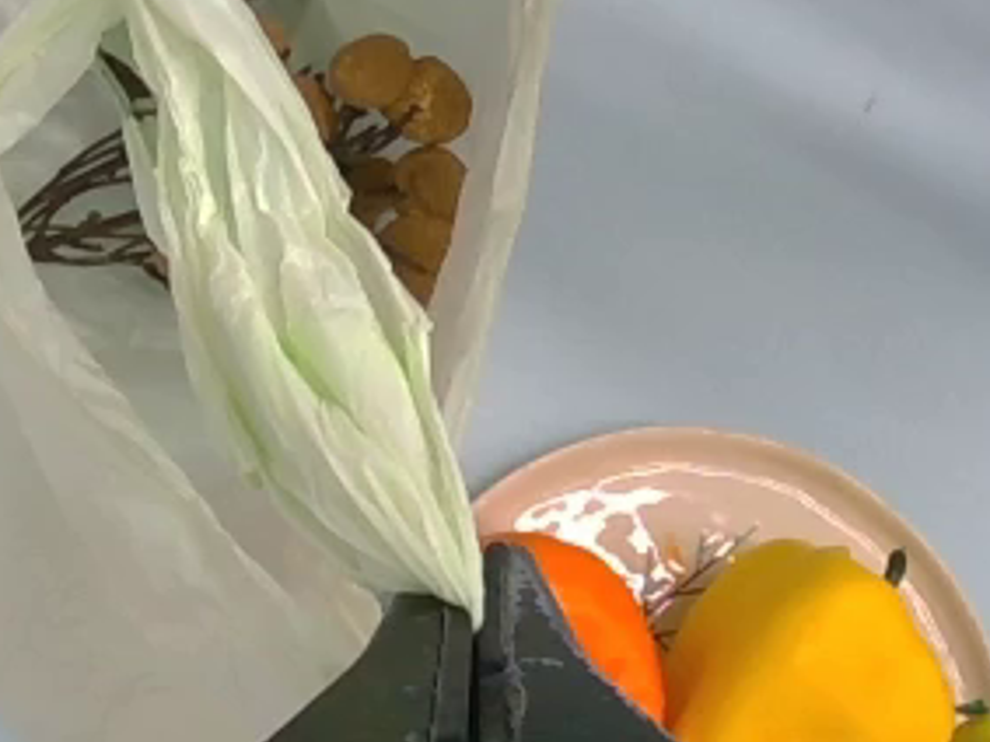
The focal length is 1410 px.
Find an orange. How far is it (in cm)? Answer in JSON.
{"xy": [606, 617], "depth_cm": 36.4}
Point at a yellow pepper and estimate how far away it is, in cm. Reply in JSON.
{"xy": [809, 694], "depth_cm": 35.6}
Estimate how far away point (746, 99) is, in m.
0.474
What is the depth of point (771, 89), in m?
0.477
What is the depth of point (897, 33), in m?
0.493
